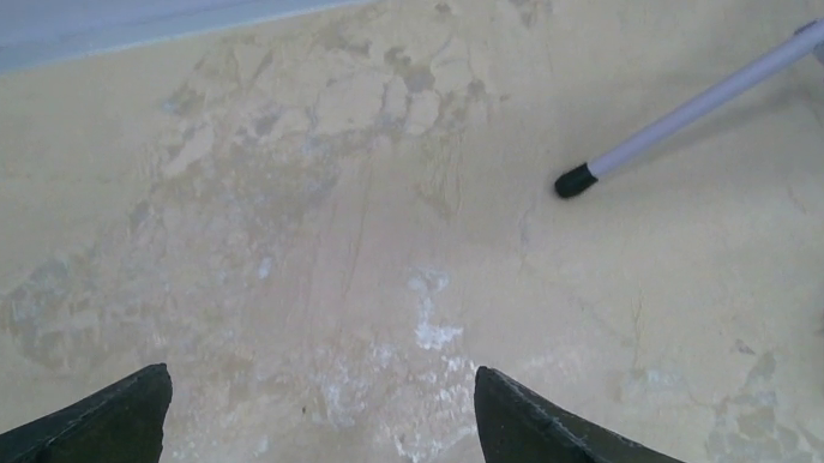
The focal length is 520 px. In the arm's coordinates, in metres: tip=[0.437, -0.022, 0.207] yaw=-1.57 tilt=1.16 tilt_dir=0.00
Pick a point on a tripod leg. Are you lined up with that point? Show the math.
Tripod leg: pixel (728, 92)
Spot straight below the gripper: (326, 423)
Error right in the picture ≈ 0.239 m
Error up in the picture ≈ 0.189 m
Picture right, in the arm's axes = (cos(yaw), sin(yaw)) = (cos(-1.57), sin(-1.57)) = (0.001, -1.000)
Picture up, in the arm's axes = (-sin(yaw), cos(yaw)) = (1.000, 0.001)
Move = error right * picture right + error up * picture up = 0.239 * (0.001, -1.000) + 0.189 * (1.000, 0.001) = (0.189, -0.239) m
Target = tip + move = (0.437, -0.022) + (0.189, -0.239) = (0.626, -0.261) m
Length of the move = sqrt(0.189^2 + (-0.239)^2) = 0.305 m
Lined up (within 0.02 m)? 0.305 >= 0.02, so no
